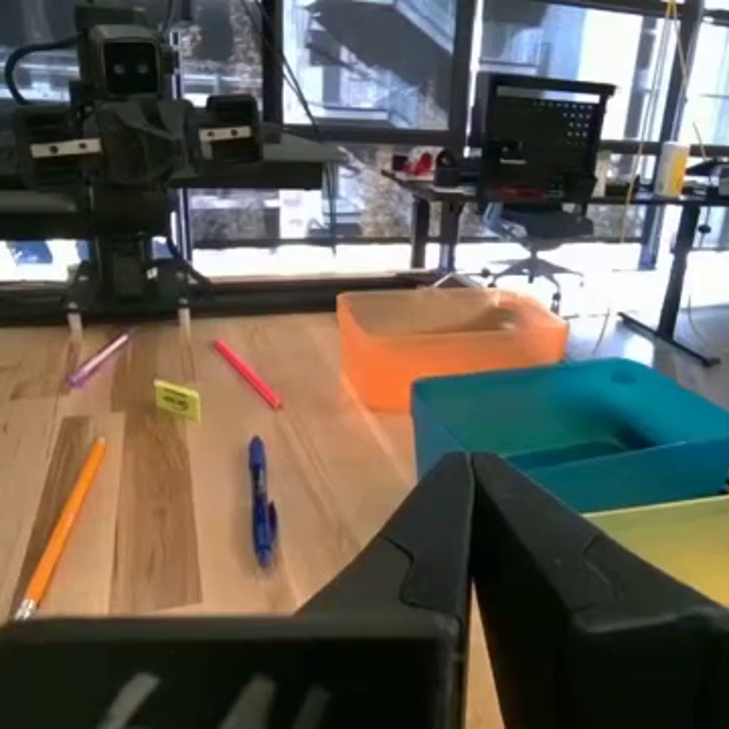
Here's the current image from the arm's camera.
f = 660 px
(1) What's the forward offset of the yellow-green eraser seen at column 179, row 397 from the fingertips along the tool axis?
(A) 10 inches (B) 4 inches (C) 15 inches (D) 6 inches
Solution: C
(2) Measure the sideways offset of the yellow-green eraser seen at column 179, row 397 from the jaws.
(A) right 8 inches (B) left 8 inches
Solution: B
